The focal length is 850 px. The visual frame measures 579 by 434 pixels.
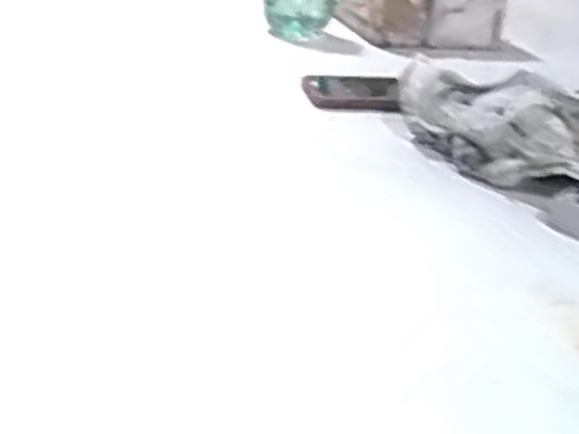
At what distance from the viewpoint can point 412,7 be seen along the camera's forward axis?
1.056m

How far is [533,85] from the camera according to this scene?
0.772m

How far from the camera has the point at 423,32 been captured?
109.0 cm

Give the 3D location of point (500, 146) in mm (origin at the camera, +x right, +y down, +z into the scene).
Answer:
(163, -59, 732)

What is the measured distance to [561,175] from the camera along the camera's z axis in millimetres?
677

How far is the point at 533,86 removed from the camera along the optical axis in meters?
0.770

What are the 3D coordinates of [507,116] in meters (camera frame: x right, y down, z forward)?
(0.171, -0.084, 0.743)

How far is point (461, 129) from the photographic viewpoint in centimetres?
73.9

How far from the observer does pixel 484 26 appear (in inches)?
43.13

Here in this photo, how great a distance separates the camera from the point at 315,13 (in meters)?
1.090

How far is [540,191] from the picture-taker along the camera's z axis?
678 mm

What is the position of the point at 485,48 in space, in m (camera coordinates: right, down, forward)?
(0.230, -0.207, 1.094)
